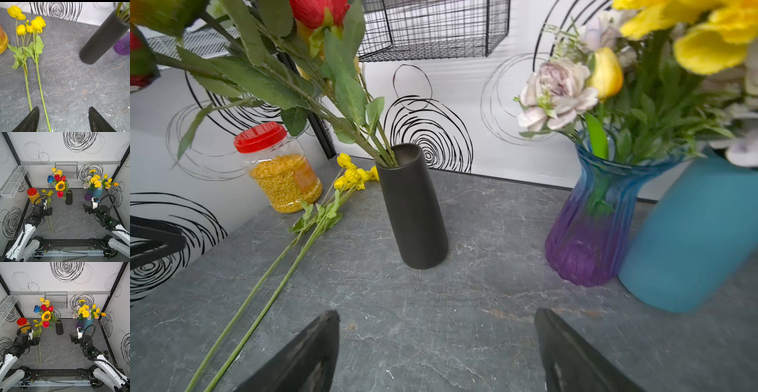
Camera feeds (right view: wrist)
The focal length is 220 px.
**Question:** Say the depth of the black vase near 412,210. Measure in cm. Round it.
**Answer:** 34 cm

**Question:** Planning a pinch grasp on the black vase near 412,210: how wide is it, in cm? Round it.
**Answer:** 8 cm

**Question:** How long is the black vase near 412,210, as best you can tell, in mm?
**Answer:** 216 mm

